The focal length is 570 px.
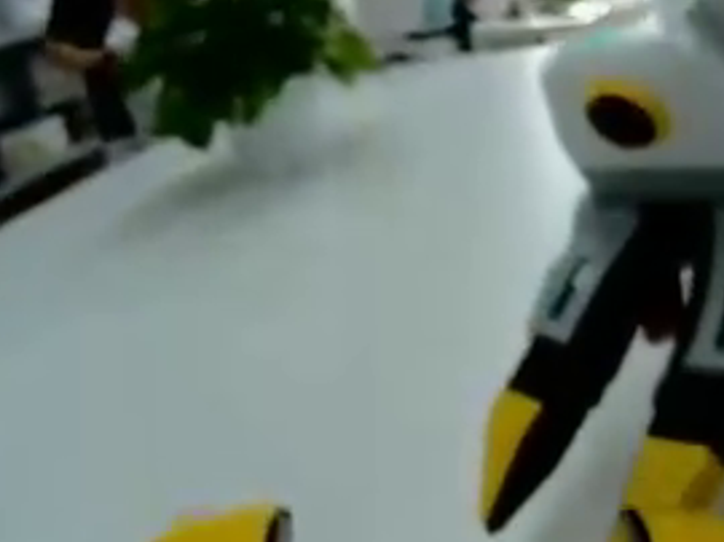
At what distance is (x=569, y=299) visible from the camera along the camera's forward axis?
7.60 inches

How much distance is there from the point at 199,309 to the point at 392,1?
15.971 feet

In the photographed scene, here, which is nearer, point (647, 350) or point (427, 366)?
point (647, 350)

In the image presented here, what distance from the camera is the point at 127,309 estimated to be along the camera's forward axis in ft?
1.56

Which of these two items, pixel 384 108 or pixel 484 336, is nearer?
pixel 484 336

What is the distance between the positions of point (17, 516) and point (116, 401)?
0.11 meters

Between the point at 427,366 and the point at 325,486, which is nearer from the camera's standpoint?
the point at 325,486

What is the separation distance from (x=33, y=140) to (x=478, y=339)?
7.764ft

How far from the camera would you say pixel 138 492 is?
26.7 cm

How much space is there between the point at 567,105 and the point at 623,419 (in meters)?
0.15

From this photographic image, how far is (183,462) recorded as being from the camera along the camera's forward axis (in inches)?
11.14

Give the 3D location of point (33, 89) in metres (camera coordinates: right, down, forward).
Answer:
(-1.608, -0.830, 2.324)

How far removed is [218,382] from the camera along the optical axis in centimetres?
34.7

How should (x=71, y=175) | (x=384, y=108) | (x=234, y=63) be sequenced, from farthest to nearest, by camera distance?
(x=71, y=175), (x=384, y=108), (x=234, y=63)

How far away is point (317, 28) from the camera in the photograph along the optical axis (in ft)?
2.23

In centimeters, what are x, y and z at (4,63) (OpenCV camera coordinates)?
(-168.8, -91.2, 213.6)

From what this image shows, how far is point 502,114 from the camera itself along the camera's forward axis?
2.837 feet

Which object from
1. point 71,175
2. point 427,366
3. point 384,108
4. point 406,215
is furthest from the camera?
point 71,175

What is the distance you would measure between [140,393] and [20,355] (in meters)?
0.18

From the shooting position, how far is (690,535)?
8.6 cm

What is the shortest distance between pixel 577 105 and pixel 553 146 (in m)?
0.52

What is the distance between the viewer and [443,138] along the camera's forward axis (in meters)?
0.78

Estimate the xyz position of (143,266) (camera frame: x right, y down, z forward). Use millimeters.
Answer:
(-228, -3, 565)
